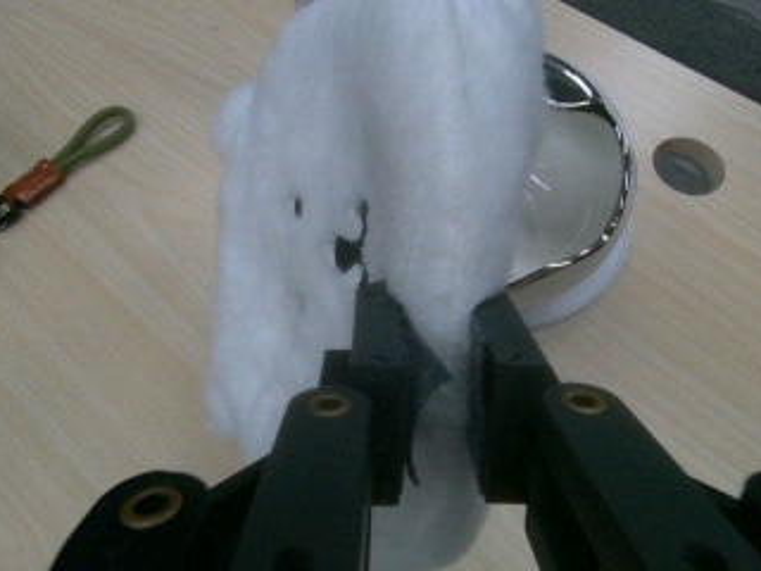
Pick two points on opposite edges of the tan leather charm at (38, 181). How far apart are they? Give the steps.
Physical size ≈ 3.9 cm
Edges: (10, 203), (57, 167)
Apparent size = √((57 - 10)² + (203 - 167)²) = 59 px
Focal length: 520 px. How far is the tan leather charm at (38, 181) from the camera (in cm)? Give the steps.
Depth = focal length × physical size / apparent size = 520 × 3.9 / 59 = 34.4 cm
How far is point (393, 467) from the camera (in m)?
0.081
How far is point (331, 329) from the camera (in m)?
0.130
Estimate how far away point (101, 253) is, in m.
0.342
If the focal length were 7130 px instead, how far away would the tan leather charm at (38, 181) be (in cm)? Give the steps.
Depth = focal length × physical size / apparent size = 7130 × 3.9 / 59 = 471.3 cm
